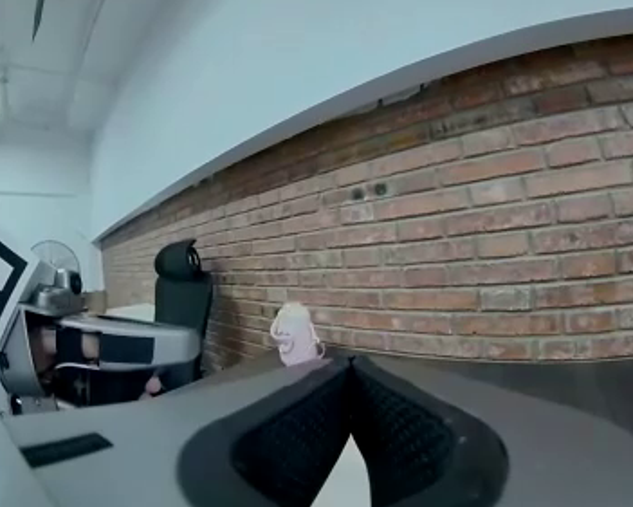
nearer of pixel 157,340 and pixel 554,441 = pixel 157,340
pixel 449,323 camera depth (inches) = 23.2
depth at pixel 228,215 (inches) = 45.2
depth to pixel 119,323 (inches) = 7.1
